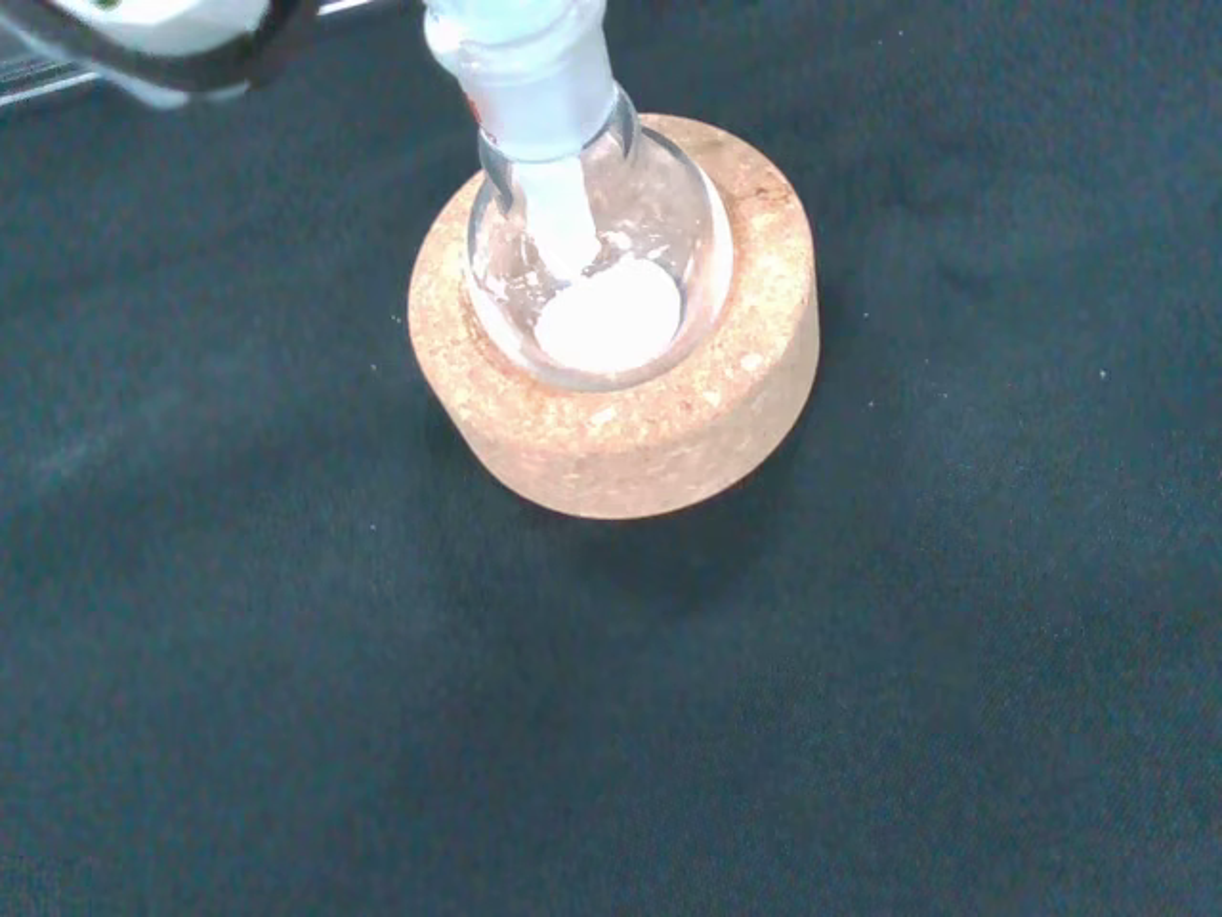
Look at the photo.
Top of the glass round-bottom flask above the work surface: 6.5 centimeters
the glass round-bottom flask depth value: 20.6 centimeters
